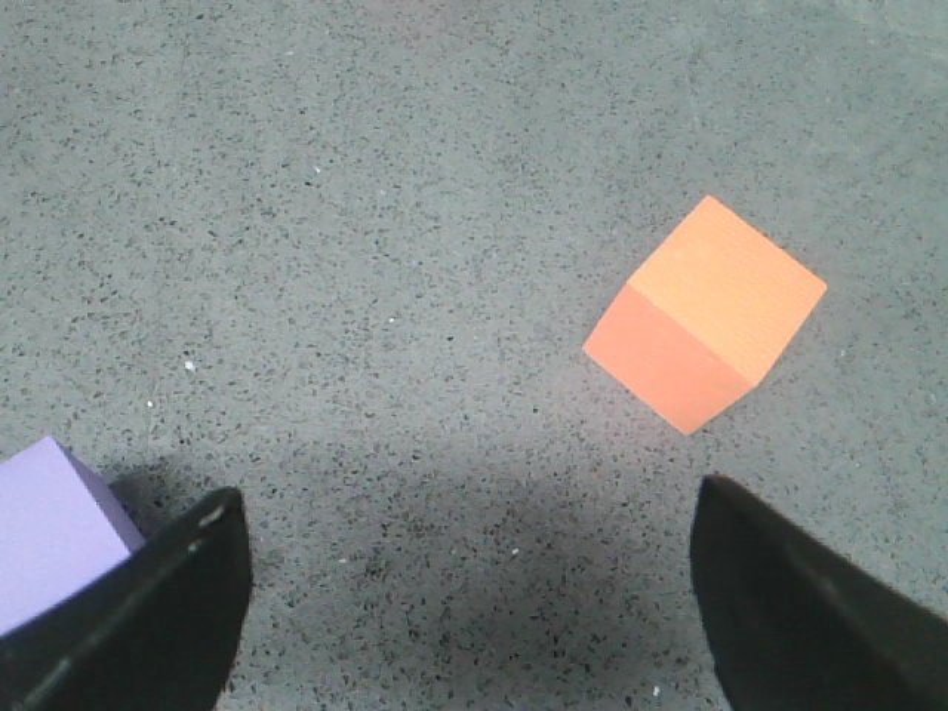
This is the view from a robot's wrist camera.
1. Determine how far the end effector tips are from the lilac cube near [67, 532]. A rough figure will do.
15 centimetres
2. sideways offset the orange cube near [705, 317] vs gripper
A rough figure will do.
8 centimetres to the right
3. Robot, how far forward along the tool axis is the orange cube near [705, 317] from your fingertips? A rough figure will do.
16 centimetres
